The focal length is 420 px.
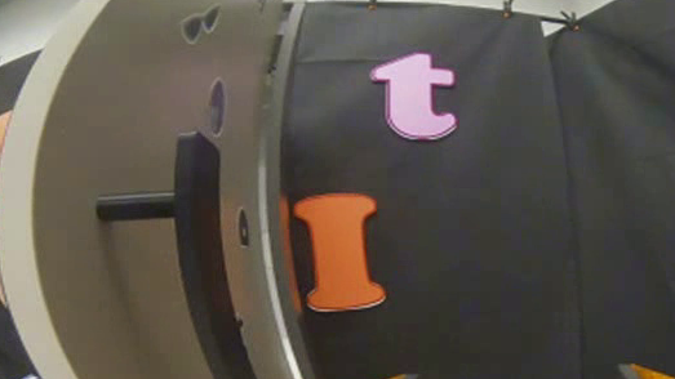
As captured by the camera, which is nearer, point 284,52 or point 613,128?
point 284,52

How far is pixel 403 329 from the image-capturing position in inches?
31.73

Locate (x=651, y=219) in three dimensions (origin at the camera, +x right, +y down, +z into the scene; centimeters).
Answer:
(61.3, 5.8, 66.8)

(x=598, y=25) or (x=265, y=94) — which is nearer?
(x=265, y=94)

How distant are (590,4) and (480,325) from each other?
178.9cm

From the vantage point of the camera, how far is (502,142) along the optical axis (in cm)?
86.9

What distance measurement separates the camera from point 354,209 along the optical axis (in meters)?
0.836

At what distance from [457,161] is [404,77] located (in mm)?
240

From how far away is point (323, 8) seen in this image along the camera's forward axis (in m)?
0.923

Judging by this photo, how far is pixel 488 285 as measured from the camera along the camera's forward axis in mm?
819

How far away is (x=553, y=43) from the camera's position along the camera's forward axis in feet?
3.166

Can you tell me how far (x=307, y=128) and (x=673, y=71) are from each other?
773mm

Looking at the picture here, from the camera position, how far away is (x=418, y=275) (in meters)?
0.823

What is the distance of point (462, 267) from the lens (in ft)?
2.709

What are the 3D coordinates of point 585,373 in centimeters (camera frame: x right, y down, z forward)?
(54.7, 50.0, 77.2)

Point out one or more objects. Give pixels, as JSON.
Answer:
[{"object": "dark bar handle", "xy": [198, 271]}, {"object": "white cabinet door", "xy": [114, 179]}]

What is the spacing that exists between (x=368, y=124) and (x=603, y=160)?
52.7 centimetres

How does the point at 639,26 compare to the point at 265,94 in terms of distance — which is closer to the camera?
the point at 265,94
